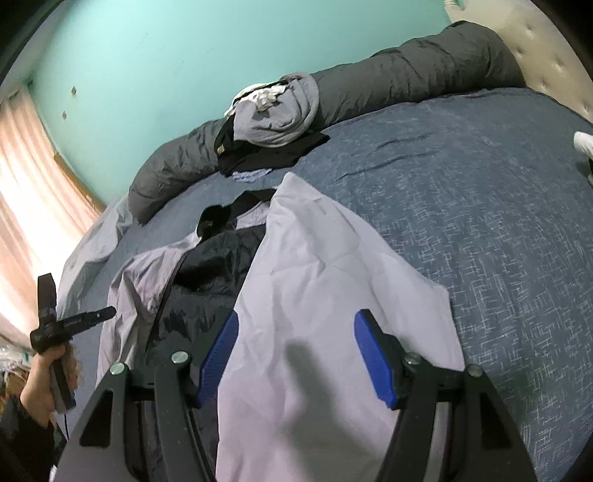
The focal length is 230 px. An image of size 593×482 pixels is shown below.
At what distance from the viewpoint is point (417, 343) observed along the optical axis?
0.471 feet

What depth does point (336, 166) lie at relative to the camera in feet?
1.428

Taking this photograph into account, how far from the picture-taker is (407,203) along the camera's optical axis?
0.920 ft

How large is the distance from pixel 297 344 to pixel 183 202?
777mm

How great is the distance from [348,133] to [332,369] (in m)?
0.564

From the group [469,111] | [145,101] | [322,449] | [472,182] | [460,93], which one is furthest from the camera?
[145,101]

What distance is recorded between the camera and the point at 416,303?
162mm

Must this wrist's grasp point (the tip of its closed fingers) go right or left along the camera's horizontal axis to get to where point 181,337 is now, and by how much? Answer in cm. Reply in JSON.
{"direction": "left", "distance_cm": 16.6}

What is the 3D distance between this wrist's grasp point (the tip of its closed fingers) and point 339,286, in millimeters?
64

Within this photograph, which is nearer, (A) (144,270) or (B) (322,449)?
(B) (322,449)

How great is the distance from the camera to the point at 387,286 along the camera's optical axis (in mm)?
179

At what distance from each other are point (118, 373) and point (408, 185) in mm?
367

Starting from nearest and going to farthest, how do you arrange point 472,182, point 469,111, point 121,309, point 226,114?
point 472,182 → point 121,309 → point 469,111 → point 226,114

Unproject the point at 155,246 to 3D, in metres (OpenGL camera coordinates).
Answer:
(-0.454, 0.027, -0.625)

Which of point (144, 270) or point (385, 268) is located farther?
point (144, 270)

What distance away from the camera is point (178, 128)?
96.3 centimetres

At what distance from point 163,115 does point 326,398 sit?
4.474 feet

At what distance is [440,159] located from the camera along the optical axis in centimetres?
30.4

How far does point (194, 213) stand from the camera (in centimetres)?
63.1

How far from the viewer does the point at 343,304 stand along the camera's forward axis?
0.173 metres

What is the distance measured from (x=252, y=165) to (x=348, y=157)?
29.9cm

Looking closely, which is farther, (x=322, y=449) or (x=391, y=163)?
(x=391, y=163)

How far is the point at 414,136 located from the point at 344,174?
0.612 feet

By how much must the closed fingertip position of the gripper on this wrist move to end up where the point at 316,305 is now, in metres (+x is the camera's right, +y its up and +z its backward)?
(0.014, -0.003, -0.049)

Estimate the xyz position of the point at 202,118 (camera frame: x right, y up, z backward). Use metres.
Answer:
(-0.480, 0.687, -0.922)

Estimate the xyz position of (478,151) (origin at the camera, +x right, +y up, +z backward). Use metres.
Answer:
(0.313, 0.181, -0.272)

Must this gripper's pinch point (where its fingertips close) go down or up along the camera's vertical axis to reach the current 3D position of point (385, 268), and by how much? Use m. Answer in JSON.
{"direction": "up", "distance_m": 0.025}
